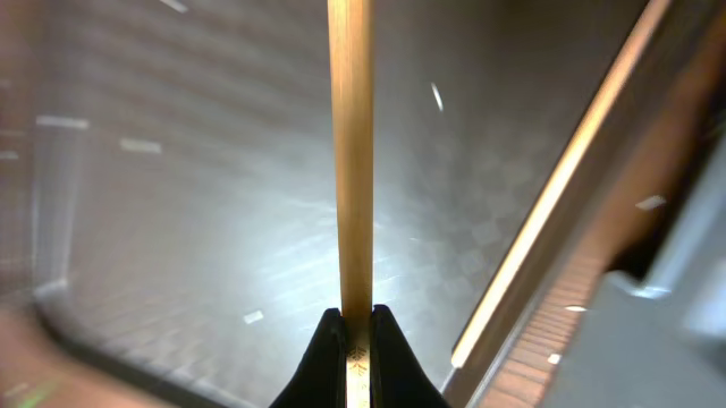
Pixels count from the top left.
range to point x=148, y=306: 0.254 metres
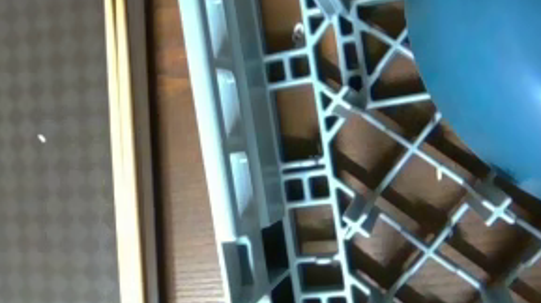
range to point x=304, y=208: 0.352 metres
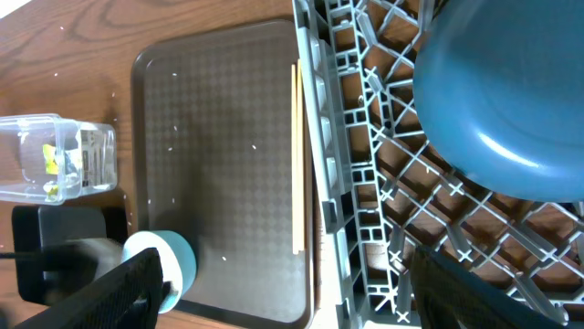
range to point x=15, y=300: 0.655 metres
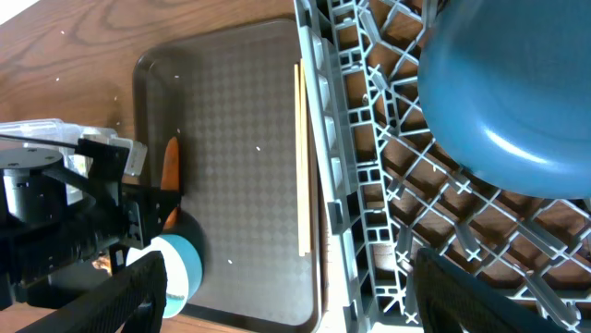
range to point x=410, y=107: 0.312 metres
